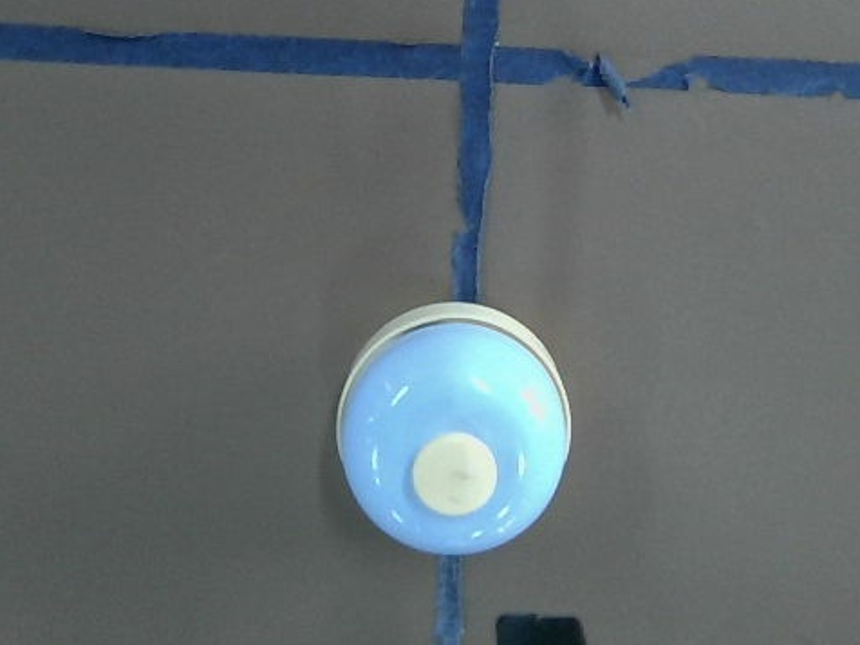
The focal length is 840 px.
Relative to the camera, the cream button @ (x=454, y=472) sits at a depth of 7.8 inches.
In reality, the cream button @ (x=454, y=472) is 0.8 inches wide.
